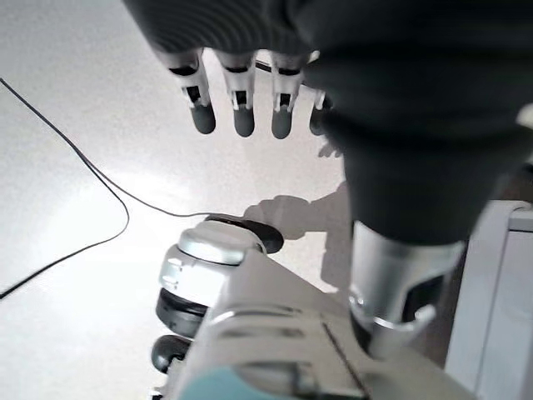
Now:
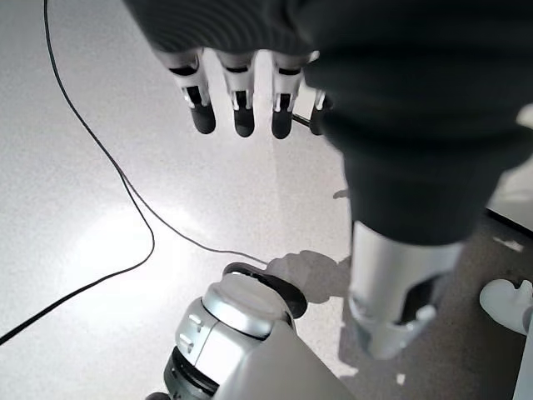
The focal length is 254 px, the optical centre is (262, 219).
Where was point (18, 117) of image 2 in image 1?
out of view
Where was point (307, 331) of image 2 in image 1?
[286, 260]
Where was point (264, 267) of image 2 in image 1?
[240, 214]
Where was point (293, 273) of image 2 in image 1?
[268, 216]
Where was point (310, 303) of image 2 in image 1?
[287, 240]
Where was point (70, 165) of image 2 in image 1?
[17, 145]
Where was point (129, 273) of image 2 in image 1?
[107, 243]
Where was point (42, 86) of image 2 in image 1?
out of view
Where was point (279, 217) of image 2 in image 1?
[246, 166]
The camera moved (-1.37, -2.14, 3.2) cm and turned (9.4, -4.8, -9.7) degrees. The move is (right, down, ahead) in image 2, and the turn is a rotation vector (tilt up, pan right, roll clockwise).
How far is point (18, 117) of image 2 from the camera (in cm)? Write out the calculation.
Match in image 1: out of view, so can't triangulate
Depth ≈ 64.8 cm
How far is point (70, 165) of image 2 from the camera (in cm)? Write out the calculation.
Match in image 1: (17, 145)
Lens distortion: small
Corrected for the turn = (17, 145) rotated by (-9.4, 4.8, 9.7) degrees = (75, 158)
Shift in y = 158 − 165 = -7 px, too small to triangulate
Depth ≈ 62.6 cm
